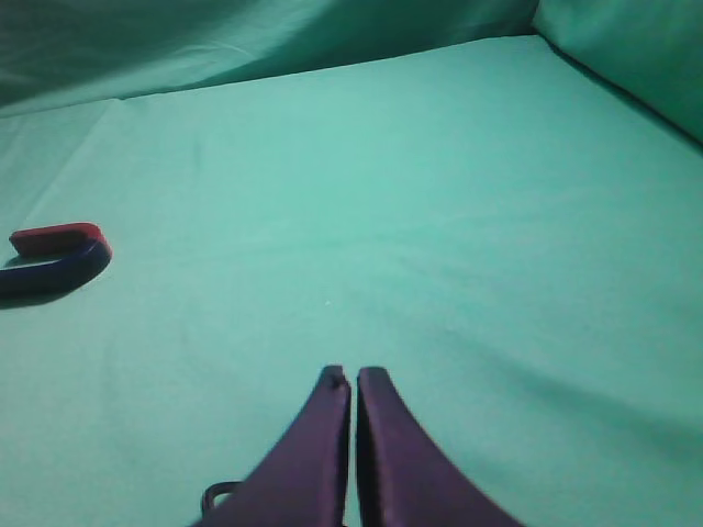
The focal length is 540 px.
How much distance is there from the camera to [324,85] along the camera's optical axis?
596 millimetres

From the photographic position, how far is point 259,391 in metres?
0.286

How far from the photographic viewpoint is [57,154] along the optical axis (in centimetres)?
55.1

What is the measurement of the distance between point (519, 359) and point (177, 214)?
0.287 m

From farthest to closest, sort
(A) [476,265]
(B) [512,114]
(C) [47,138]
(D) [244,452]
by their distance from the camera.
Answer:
(C) [47,138] → (B) [512,114] → (A) [476,265] → (D) [244,452]

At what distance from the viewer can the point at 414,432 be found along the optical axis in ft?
0.284

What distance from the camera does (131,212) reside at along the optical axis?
17.54 inches

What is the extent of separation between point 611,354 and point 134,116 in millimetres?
531

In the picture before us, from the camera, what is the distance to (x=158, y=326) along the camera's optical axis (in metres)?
0.335

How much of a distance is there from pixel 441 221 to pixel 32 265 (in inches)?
11.22

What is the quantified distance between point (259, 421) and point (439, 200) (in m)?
0.209

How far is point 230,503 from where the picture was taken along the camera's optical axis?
6.7 centimetres

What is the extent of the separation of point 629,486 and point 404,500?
0.659 ft

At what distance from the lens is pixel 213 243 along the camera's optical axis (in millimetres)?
397

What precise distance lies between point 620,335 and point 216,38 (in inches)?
21.70

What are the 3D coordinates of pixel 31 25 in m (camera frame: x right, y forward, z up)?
(-0.374, 0.629, 0.253)

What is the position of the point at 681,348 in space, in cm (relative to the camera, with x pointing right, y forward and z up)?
(16.4, 27.2, -5.3)

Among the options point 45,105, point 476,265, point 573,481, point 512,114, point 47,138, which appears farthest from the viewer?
point 45,105

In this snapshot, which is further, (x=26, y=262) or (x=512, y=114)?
(x=512, y=114)

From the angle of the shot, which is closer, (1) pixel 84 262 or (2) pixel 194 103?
(1) pixel 84 262

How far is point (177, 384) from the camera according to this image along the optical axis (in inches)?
11.71

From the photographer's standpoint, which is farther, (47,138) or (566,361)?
(47,138)

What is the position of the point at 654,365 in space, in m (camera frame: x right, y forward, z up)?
(0.147, 0.267, -0.060)
